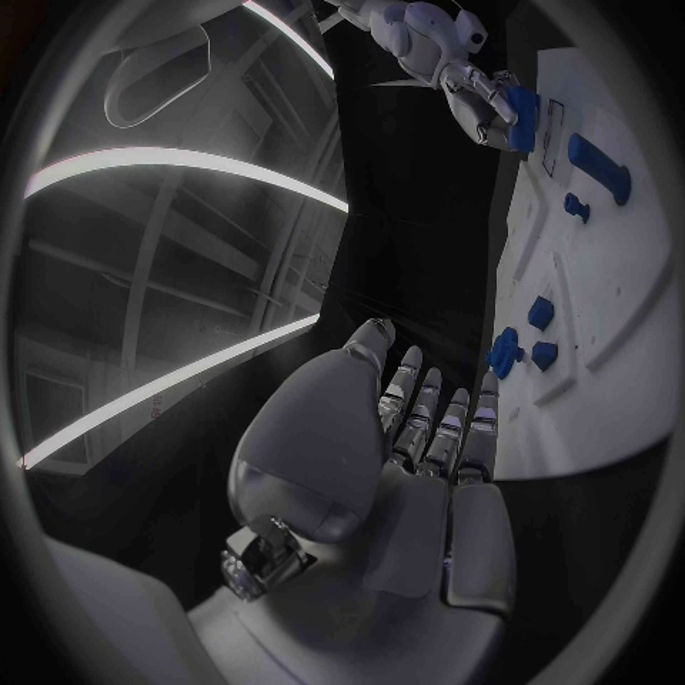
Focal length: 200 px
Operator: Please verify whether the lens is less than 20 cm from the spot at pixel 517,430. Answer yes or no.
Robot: yes
